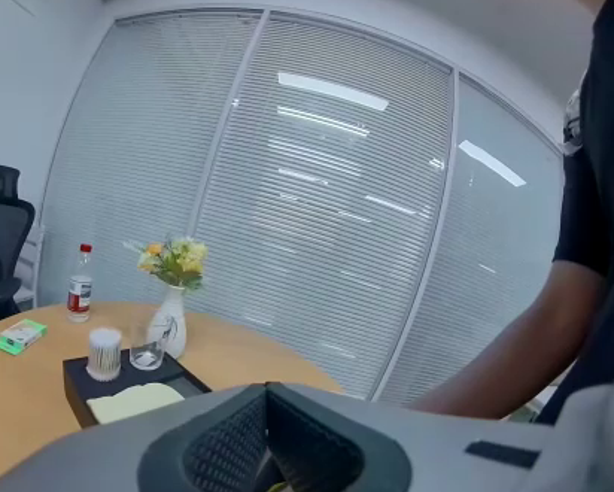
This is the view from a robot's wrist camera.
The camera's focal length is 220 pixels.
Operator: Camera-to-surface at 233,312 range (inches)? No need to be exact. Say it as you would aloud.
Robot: thirty-seven inches
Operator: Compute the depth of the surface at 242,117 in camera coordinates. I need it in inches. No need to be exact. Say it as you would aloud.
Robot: thirty-eight inches
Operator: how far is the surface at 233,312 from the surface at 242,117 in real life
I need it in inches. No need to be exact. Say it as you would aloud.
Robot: thirty-six inches
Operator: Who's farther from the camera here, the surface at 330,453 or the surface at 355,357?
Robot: the surface at 355,357
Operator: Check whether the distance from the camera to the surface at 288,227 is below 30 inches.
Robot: no
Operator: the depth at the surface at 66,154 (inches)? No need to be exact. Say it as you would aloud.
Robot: thirty-three inches
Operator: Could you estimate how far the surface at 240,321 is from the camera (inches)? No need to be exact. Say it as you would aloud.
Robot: thirty-seven inches
